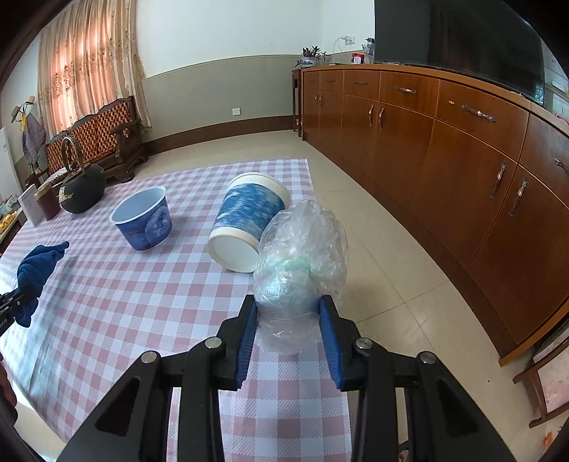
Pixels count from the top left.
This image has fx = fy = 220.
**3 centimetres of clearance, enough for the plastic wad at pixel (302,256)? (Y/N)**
N

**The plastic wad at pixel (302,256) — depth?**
Approximately 118 millimetres

